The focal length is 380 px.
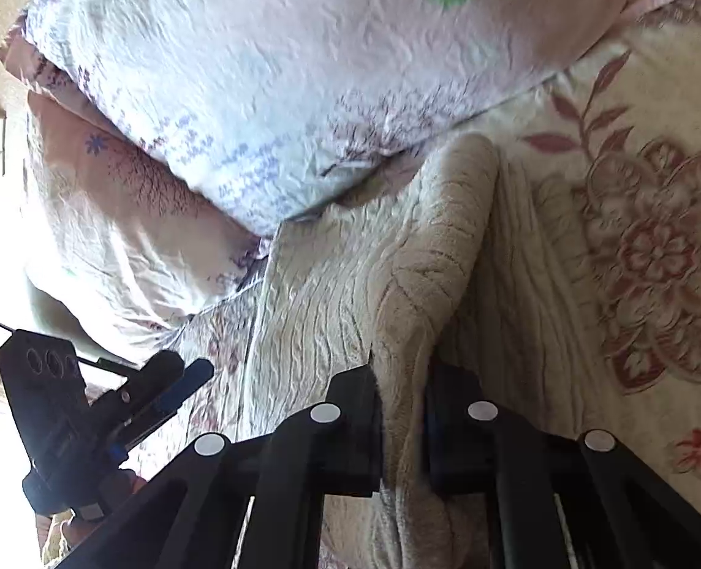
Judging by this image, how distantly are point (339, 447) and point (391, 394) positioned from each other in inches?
0.97

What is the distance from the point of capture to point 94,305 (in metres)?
0.45

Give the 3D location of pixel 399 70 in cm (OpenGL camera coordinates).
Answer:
(2.4, 11.5, -18.0)

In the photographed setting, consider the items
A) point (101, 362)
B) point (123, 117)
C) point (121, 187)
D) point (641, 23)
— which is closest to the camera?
point (641, 23)

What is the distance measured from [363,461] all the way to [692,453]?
0.489ft

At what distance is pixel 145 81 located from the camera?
205 millimetres

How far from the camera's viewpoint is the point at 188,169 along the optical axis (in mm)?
288

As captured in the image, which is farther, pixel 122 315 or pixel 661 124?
pixel 122 315

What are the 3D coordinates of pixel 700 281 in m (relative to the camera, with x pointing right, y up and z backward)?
(0.152, -0.004, -0.113)

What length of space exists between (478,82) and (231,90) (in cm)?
14.8

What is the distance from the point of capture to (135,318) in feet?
1.57

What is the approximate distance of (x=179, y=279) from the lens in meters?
0.39

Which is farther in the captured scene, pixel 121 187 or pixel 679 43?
pixel 121 187

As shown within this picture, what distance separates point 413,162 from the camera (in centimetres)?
27.5

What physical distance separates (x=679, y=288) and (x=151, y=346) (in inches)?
26.18

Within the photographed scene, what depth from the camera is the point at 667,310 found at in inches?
4.89

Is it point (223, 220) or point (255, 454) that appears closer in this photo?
point (255, 454)

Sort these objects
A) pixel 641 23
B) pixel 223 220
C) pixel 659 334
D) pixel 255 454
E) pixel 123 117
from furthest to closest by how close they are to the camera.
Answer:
pixel 223 220 > pixel 123 117 > pixel 641 23 > pixel 659 334 > pixel 255 454

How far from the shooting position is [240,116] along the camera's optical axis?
21.7 centimetres

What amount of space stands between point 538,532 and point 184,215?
380mm

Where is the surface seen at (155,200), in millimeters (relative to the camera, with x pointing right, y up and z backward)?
(-195, 76, -333)

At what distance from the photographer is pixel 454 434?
0.07m

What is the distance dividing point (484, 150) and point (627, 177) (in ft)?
0.26
